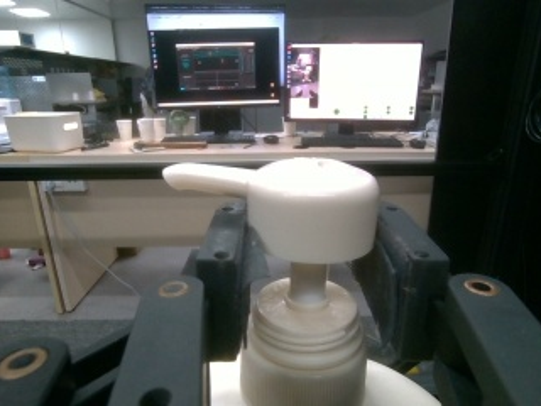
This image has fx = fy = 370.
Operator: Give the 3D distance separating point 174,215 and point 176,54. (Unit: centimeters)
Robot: Around 74.5 centimeters
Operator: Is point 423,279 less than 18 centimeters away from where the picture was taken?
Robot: Yes
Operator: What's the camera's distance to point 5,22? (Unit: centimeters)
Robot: Around 441.4 centimeters
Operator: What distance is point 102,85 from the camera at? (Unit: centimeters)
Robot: Around 474.2 centimeters
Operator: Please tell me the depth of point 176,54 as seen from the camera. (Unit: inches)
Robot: Around 65.8 inches
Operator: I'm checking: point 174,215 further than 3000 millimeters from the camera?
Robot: No
